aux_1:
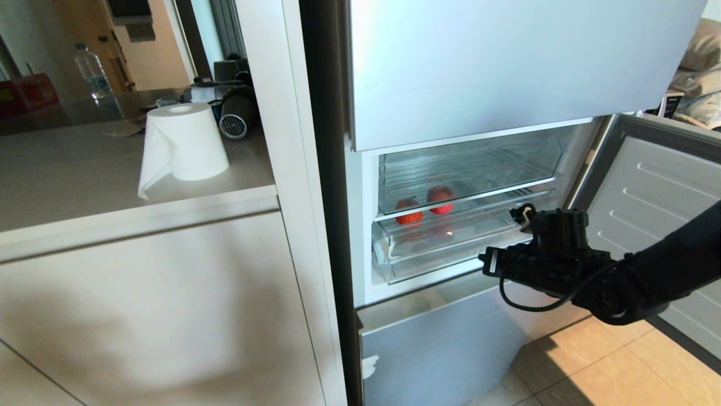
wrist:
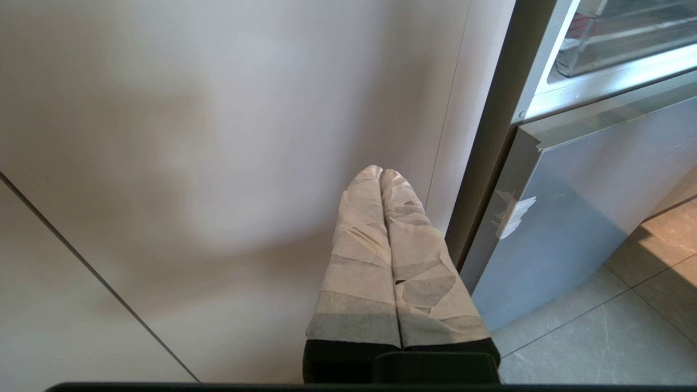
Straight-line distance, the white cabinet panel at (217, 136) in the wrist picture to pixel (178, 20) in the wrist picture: 0.109 m.
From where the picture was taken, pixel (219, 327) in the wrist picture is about 0.580 m away.
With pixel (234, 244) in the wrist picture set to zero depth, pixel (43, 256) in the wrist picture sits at -0.106 m.
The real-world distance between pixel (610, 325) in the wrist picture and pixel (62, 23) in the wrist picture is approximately 1.460 m.
